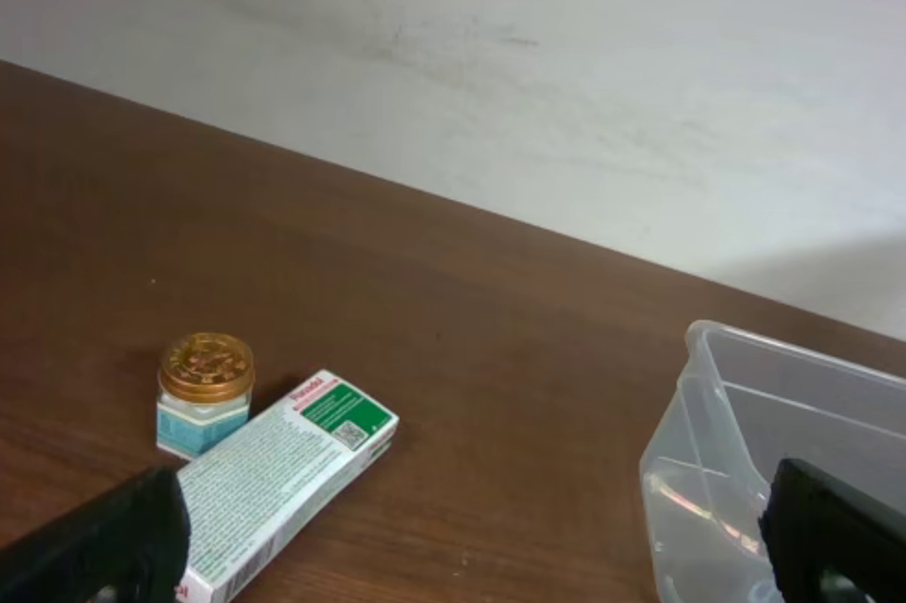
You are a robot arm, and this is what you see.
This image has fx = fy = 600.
Quick one: lateral offset from the jaws to the gold lid at column 208, row 365? Tell me briefly.
I'd say 12.2 centimetres left.
Is 10 centimetres more than the distance from the fingertips to the box at column 261, row 483? (yes/no)
No.
Find the depth of the gold lid at column 208, row 365. Tell me briefly.
26.6 centimetres or so.
